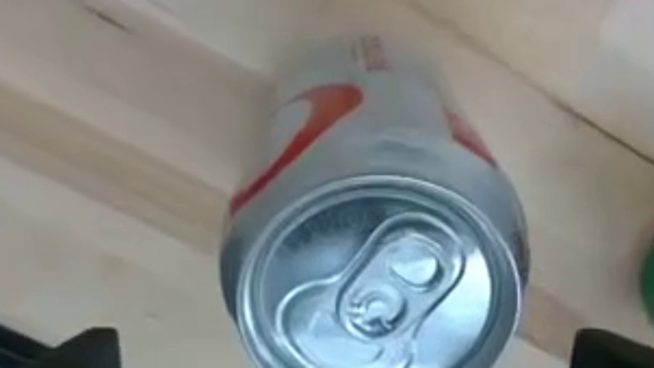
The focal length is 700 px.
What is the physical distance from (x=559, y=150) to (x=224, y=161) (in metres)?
0.118

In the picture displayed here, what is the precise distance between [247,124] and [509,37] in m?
0.092

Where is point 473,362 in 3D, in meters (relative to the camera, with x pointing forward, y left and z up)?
(0.139, -0.029, -0.036)

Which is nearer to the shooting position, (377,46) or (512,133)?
(377,46)

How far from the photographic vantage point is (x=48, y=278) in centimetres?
27.0

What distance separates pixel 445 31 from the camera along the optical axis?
23.6 cm

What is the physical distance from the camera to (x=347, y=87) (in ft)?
0.525

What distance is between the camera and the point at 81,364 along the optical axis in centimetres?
8.7

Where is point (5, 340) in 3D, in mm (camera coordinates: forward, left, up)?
(277, 132, -64)

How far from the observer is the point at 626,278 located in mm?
267

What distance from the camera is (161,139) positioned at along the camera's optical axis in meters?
0.250

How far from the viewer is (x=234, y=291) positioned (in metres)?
0.131

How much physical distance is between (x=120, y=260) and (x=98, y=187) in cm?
3.1

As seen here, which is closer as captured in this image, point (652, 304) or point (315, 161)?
point (315, 161)

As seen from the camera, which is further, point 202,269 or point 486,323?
point 202,269

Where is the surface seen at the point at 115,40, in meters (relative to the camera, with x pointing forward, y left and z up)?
(0.237, 0.071, 0.048)

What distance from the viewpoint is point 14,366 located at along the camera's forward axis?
279mm

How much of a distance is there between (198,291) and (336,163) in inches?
6.26

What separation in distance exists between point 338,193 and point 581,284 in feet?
0.570

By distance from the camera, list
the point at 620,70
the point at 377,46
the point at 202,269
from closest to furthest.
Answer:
the point at 377,46 → the point at 620,70 → the point at 202,269

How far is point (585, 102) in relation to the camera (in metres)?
0.244

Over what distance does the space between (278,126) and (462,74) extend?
0.101 meters

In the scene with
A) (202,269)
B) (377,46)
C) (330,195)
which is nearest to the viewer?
(330,195)
